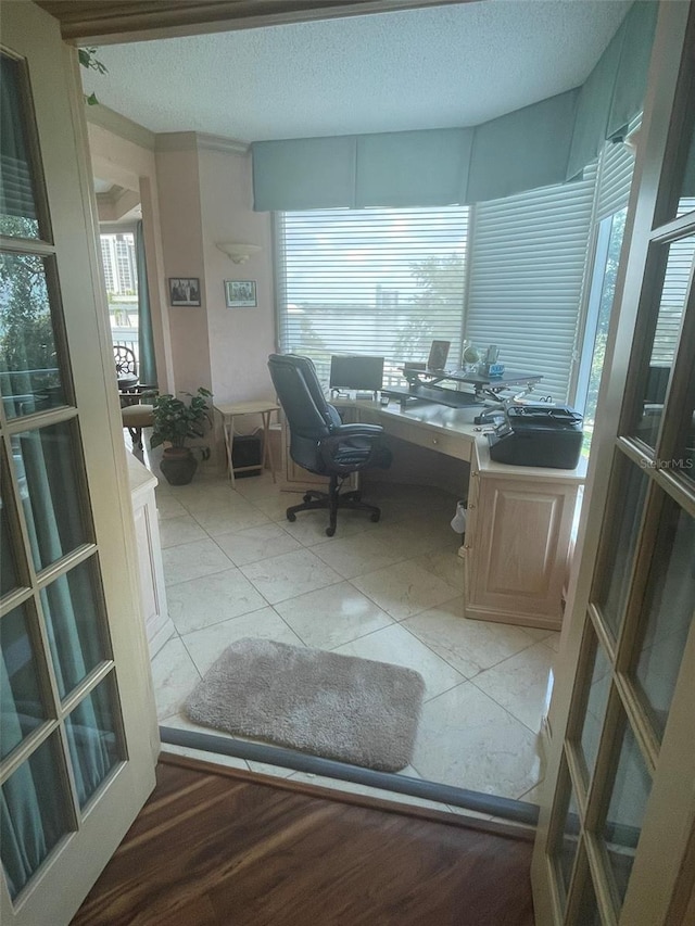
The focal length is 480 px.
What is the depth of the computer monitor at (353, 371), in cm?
353.5
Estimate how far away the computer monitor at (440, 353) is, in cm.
329.1
